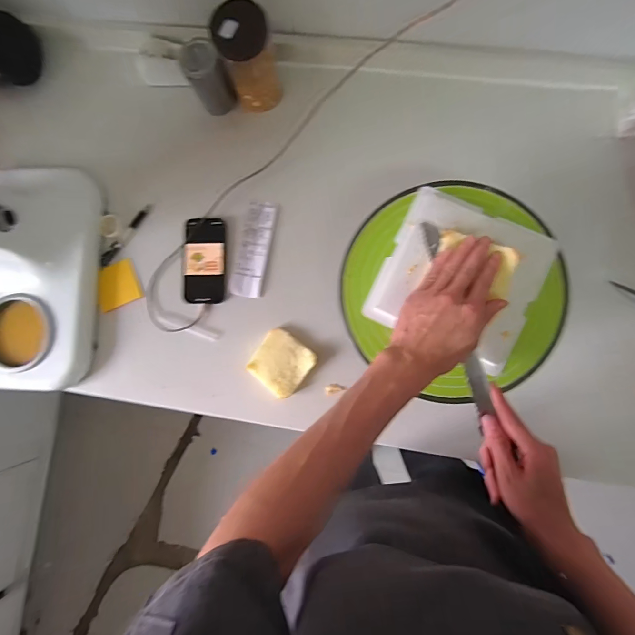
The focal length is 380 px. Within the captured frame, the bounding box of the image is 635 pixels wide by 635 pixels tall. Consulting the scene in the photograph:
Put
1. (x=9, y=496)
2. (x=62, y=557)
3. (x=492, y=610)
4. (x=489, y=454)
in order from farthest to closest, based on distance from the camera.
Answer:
(x=62, y=557), (x=9, y=496), (x=489, y=454), (x=492, y=610)

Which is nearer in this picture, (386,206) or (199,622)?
(199,622)

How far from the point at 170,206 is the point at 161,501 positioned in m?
1.218

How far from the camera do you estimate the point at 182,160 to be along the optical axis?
27.01 inches

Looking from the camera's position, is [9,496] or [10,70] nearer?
[10,70]

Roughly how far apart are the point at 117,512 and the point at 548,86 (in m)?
1.991

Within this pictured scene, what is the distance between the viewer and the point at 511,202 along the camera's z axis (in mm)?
511

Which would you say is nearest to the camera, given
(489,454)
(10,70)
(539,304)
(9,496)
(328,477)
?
(328,477)

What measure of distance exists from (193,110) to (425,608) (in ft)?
2.557

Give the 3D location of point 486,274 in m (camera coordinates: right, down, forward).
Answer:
(0.193, -0.049, 0.433)

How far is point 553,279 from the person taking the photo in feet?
1.602

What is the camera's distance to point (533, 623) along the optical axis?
257 mm

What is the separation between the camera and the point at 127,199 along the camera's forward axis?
671mm

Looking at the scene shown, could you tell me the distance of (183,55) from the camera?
59.6 centimetres

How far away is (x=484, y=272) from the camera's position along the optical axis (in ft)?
1.428

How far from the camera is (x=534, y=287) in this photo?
48.9 centimetres

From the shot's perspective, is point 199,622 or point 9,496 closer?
point 199,622

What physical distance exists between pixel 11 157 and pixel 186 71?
409 millimetres

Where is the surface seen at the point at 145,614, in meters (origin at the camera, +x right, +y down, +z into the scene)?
(-0.111, 0.193, 0.245)

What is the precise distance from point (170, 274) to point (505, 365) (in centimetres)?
54.8

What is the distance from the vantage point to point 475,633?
24.3 centimetres

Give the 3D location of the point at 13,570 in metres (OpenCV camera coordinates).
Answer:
(-1.062, 0.883, 1.322)

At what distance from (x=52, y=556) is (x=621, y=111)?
225.4 centimetres
